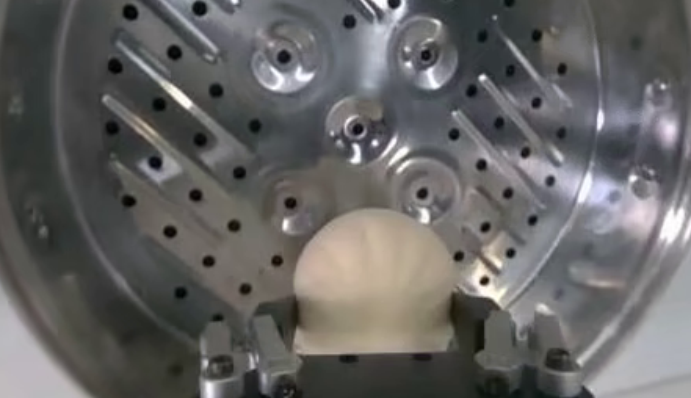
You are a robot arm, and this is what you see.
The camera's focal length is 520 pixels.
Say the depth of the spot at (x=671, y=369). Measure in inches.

20.9 inches

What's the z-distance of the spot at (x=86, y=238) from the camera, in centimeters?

24.1 centimeters

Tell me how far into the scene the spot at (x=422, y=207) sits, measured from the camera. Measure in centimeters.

27.6 centimeters

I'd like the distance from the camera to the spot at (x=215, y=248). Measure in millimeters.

266 millimeters

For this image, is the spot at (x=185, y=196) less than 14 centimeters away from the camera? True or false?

False

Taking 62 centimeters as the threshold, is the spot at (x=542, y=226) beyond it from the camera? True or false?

False

